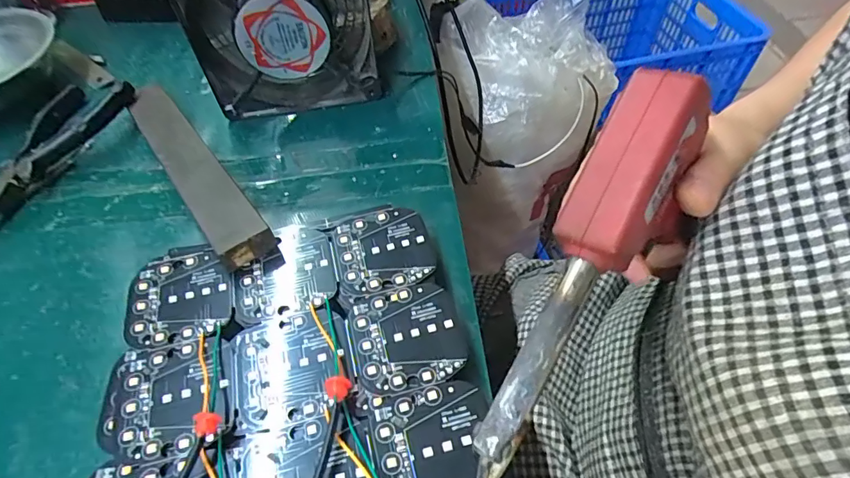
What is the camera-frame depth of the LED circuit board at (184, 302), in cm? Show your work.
Edges: (127, 298), (232, 298)
Real span across the view ≈ 5.5 cm
Apparent span = 232 - 127 = 105 px
Focal length ≈ 480 px
Depth = focal length * real span / apparent span = 480 * 5.5 / 105 = 25.1 cm
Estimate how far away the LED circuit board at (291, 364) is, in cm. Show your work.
Edges: (284, 317), (284, 427)
Real span across the view ≈ 5.2 cm
Apparent span = 427 - 317 = 110 px
Depth = focal length * real span / apparent span = 480 * 5.2 / 110 = 22.7 cm
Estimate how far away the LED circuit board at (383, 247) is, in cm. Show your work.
Edges: (335, 263), (432, 241)
Real span across the view ≈ 5.4 cm
Apparent span = sqrt((432 - 335)^2 + (263 - 241)^2) = 99 px
Depth = focal length * real span / apparent span = 480 * 5.4 / 99 = 26.2 cm
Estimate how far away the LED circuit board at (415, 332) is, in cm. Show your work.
Edges: (351, 358), (464, 329)
Real span across the view ≈ 5.7 cm
Apparent span = sqrt((464 - 351)^2 + (358 - 329)^2) = 117 px
Depth = focal length * real span / apparent span = 480 * 5.7 / 117 = 23.4 cm
